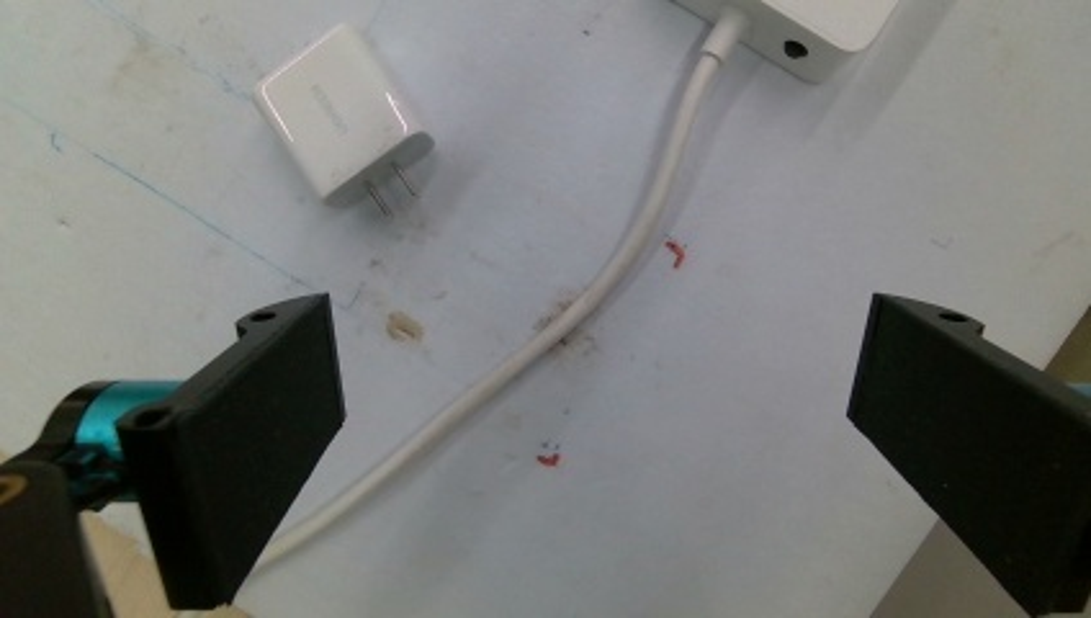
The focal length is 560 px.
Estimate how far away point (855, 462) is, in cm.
22.0
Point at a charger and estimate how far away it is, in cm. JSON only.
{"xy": [343, 130], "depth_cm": 19.7}
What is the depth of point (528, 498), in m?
0.227
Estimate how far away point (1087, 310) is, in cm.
21.5
